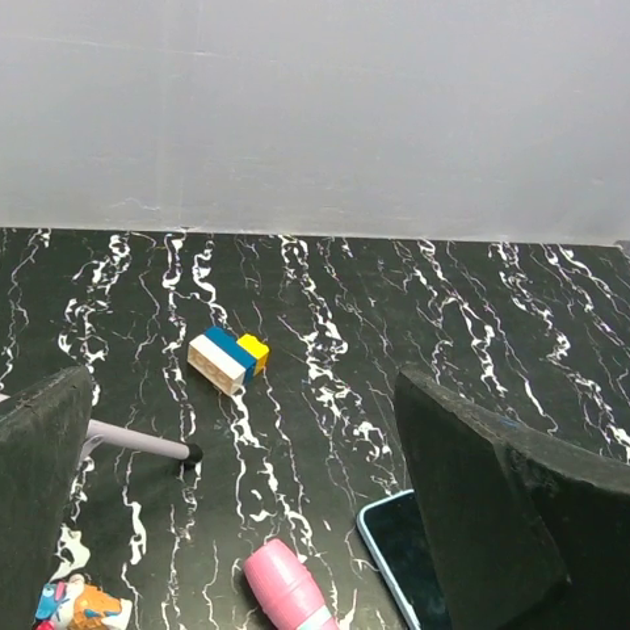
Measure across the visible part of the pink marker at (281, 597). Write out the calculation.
True size ≈ 4.2 cm
Endpoints: (264, 608), (312, 579)
Size in pixels = √((312 − 264)² + (608 − 579)²) = 56 px
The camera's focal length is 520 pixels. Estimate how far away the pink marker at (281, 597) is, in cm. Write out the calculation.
Depth = focal length × true size ÷ size in pixels = 520 × 4.2 ÷ 56 = 39.0 cm
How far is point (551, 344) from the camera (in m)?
0.675
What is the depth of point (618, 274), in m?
0.812
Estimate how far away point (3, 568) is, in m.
0.097
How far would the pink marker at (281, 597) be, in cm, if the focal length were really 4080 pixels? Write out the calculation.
Depth = focal length × true size ÷ size in pixels = 4080 × 4.2 ÷ 56 = 306.0 cm
